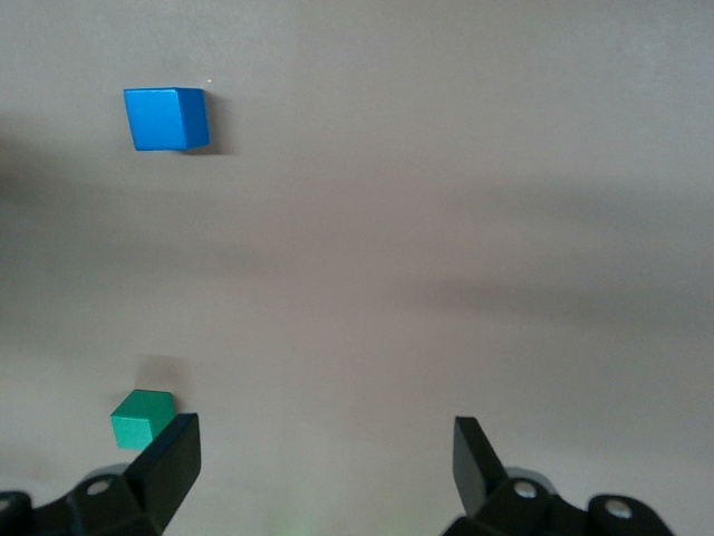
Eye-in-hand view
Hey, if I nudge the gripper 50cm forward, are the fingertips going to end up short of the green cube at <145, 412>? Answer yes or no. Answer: No
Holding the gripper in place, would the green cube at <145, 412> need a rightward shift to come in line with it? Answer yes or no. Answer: Yes
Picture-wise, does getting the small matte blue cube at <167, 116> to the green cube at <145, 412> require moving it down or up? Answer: Down
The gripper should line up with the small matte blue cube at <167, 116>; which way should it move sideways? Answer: Left
